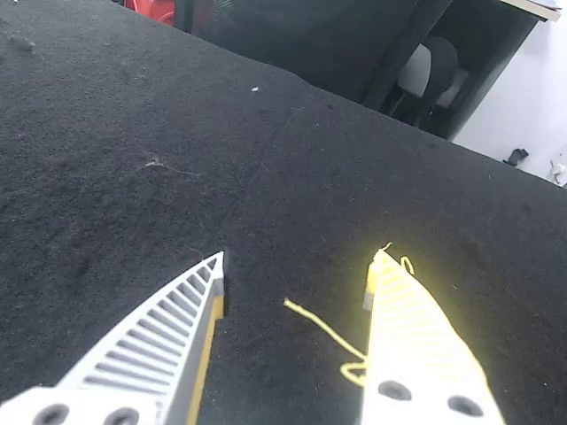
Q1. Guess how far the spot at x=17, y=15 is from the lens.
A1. Somewhere near 375 mm.

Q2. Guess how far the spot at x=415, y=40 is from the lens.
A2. Somewhere near 651 mm.

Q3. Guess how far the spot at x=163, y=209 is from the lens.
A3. Somewhere near 259 mm.

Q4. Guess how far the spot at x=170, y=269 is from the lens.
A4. Somewhere near 230 mm.

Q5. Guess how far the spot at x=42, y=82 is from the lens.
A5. Somewhere near 315 mm.

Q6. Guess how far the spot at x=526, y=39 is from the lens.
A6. Somewhere near 1601 mm.

